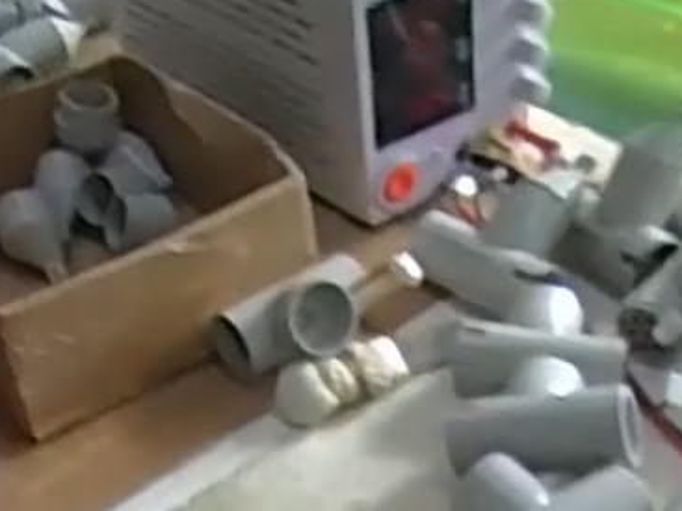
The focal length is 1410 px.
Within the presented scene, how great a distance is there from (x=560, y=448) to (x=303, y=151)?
27.6 cm

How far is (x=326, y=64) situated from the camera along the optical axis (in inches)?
29.23

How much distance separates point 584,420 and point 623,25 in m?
0.492

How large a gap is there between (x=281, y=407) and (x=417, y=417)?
63 millimetres

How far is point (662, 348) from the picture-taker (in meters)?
0.646

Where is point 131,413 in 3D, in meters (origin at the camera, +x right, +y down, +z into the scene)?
(-0.099, 0.074, 0.660)

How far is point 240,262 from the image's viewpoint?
0.686 m

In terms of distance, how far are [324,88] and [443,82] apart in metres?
0.063

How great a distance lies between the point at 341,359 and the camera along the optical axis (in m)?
0.653

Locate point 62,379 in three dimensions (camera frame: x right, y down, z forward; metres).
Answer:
(-0.128, 0.057, 0.640)

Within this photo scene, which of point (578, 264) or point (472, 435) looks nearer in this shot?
point (472, 435)

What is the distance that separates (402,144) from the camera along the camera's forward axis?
29.93 inches

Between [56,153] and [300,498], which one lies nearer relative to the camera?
[300,498]

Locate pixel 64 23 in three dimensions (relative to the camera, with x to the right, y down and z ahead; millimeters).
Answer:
(-192, -161, 979)

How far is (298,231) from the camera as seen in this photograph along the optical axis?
2.288ft

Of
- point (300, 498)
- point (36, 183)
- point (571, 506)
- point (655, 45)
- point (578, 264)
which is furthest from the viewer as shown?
point (655, 45)

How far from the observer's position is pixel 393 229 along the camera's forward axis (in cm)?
77.0

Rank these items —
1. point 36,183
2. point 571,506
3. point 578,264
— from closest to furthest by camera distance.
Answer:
point 571,506 → point 578,264 → point 36,183

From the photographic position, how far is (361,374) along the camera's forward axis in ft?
2.141

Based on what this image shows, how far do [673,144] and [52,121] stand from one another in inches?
13.48

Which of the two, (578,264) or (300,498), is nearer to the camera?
(300,498)

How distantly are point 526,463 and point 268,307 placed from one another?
0.149 m

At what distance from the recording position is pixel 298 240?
69.9cm
